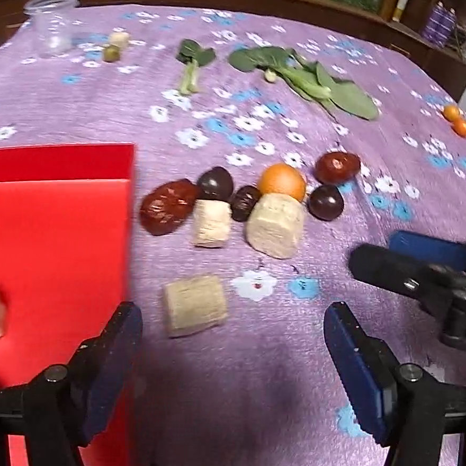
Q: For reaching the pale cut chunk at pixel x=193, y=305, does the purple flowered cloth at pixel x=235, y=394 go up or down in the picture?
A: Up
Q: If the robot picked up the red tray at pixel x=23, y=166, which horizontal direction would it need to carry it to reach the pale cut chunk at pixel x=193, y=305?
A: Right
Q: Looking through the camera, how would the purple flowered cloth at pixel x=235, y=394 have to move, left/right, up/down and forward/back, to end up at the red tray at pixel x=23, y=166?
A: Left: 157 mm, up: 130 mm, forward: 51 mm
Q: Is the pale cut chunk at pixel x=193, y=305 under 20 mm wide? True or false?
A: False
